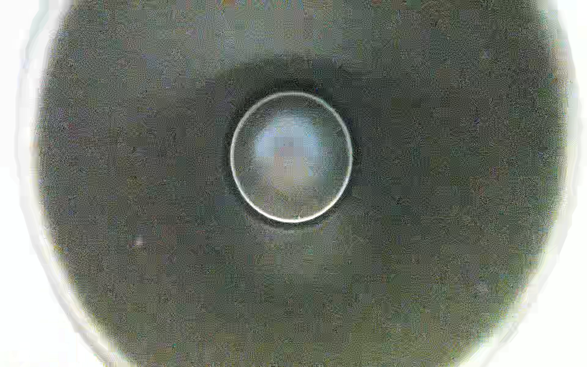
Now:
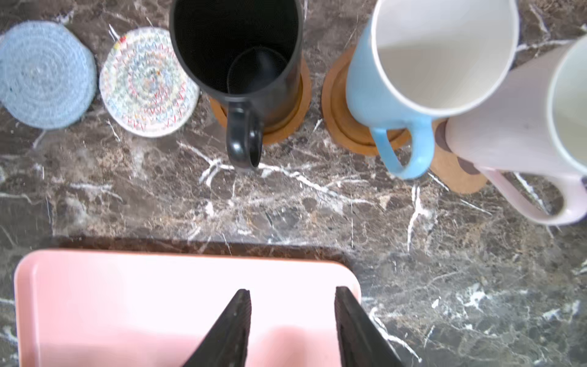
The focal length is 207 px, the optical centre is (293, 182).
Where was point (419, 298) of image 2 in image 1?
out of view
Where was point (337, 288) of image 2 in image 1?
moved
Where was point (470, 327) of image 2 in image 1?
out of view
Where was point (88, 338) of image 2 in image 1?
out of view
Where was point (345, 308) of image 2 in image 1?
on the gripper
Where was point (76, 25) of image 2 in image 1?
out of view
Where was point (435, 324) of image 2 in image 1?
out of view
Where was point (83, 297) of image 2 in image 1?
out of view
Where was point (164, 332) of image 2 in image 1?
out of view
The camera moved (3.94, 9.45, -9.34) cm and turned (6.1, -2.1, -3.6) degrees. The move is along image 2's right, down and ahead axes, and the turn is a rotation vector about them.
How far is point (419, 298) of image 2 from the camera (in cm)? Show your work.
In image 1: out of view, so can't triangulate
Depth by eye: about 23.9 cm
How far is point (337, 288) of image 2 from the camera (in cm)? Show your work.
In image 1: it moved, so can't triangulate
Depth by eye: about 9.2 cm
